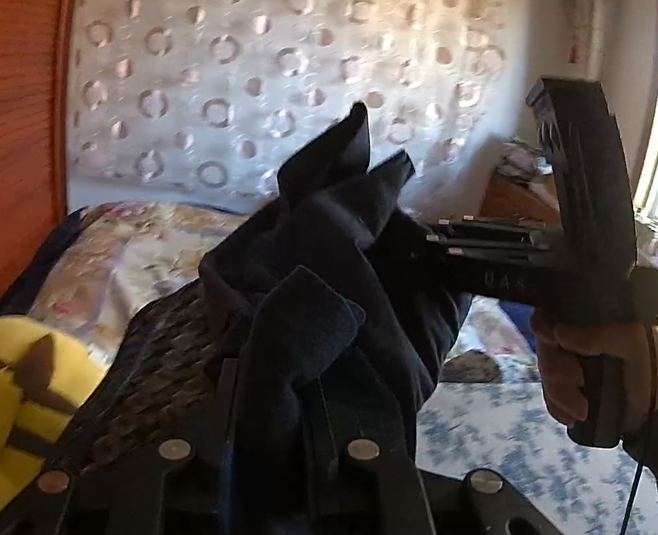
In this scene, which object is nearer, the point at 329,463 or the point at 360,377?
the point at 329,463

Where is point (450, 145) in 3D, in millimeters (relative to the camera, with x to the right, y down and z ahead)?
(674, -653, 2036)

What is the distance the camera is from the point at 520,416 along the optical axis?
14.41 inches

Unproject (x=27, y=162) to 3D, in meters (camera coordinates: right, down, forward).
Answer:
(-0.685, -0.247, 0.707)

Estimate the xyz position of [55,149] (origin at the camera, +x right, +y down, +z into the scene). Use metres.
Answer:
(-0.710, -0.318, 0.845)

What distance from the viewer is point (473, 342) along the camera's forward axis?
97.1cm

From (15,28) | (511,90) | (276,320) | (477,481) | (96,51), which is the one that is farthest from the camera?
(511,90)

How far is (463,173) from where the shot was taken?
2.147m

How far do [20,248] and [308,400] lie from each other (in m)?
0.947

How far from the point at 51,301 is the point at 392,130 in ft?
5.791

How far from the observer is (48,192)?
854 mm

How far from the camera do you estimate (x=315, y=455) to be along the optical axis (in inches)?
2.97

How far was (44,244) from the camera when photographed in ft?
2.790

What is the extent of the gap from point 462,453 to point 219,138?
5.941ft

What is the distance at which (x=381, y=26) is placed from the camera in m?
1.708

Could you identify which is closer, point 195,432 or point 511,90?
point 195,432

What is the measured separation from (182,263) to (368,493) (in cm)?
101.9

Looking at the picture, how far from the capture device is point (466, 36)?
1783 mm

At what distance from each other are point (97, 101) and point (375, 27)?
1.406 m

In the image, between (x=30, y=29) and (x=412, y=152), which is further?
(x=412, y=152)

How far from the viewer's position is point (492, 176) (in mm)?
2202

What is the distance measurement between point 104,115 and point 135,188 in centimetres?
41.3

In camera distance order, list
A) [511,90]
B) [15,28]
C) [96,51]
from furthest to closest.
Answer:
[511,90] > [96,51] > [15,28]
